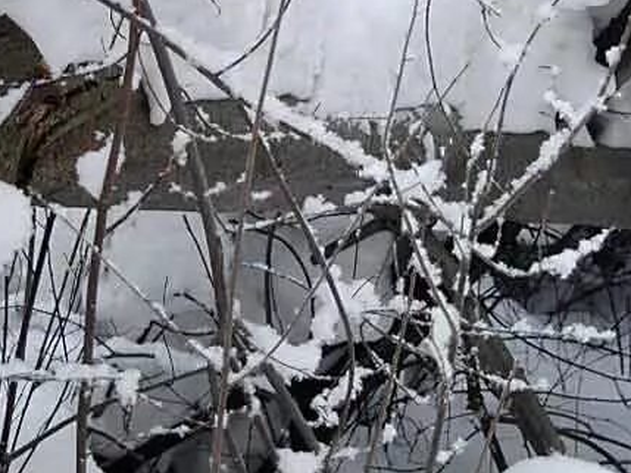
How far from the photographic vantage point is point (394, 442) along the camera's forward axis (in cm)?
393

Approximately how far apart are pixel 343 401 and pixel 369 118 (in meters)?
0.54

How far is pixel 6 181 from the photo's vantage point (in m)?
1.97

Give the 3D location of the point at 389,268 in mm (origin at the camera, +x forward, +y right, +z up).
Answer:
(3431, 185, -78)

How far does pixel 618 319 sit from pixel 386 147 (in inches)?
98.5

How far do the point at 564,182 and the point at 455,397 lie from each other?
3.80 ft

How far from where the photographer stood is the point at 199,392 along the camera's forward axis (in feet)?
12.8

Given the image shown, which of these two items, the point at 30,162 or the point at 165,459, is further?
the point at 165,459

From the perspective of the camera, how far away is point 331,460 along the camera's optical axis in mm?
1794

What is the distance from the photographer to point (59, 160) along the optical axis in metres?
2.06

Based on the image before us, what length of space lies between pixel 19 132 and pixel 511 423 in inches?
80.1

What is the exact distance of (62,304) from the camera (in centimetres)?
410

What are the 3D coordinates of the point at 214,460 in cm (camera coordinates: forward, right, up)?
(146, -10, -23)

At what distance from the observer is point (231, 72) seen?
1.92 metres

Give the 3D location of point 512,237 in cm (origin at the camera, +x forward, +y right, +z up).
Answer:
(382, 55, 0)

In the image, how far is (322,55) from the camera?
246 centimetres

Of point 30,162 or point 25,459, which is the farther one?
point 25,459

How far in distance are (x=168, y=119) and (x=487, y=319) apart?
145cm

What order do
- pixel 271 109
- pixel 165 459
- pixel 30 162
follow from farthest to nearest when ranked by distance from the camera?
pixel 165 459
pixel 30 162
pixel 271 109

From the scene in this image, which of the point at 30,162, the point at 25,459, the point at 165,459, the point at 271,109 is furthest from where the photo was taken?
the point at 165,459

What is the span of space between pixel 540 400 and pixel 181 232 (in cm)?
98

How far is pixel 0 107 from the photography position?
1.87 m
